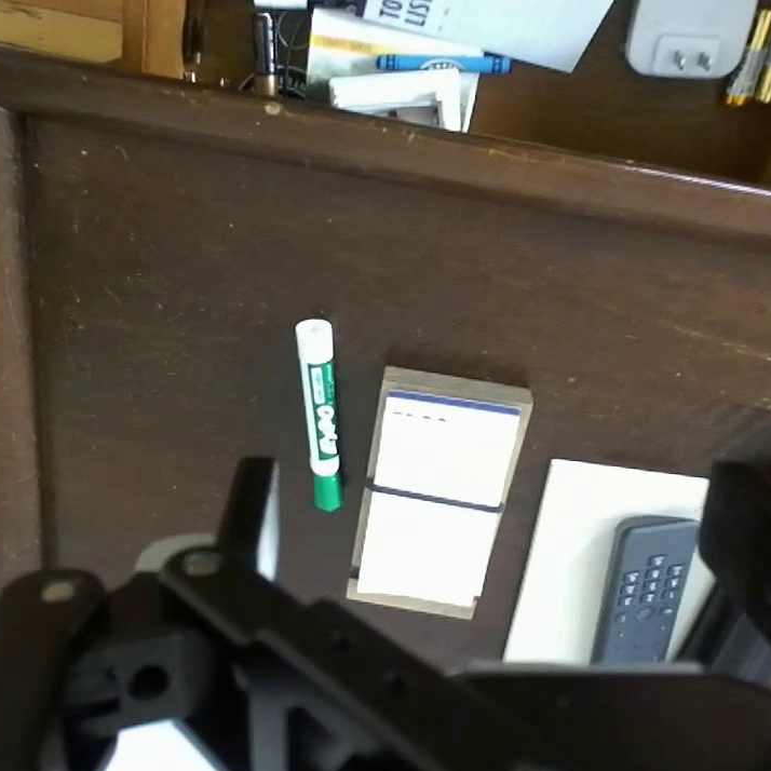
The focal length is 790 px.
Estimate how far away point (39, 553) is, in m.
0.510
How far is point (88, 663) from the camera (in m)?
0.102
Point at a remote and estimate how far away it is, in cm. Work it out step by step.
Position in the image: (648, 595)
Opposite edges: (608, 584), (681, 599)
Span in pixels = sqrt((681 - 608)**2 + (599 - 584)**2) = 75 px
True span ~ 4.5 cm
Distance from the camera = focal length * true span / span in pixels = 790 * 4.5 / 75 = 47.4 cm
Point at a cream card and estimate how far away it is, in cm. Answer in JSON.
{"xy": [569, 563], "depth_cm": 47.5}
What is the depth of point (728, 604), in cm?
45.2
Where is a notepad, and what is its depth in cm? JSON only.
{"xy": [445, 454], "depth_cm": 43.2}
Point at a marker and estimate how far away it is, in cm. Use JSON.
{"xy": [320, 415], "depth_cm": 43.9}
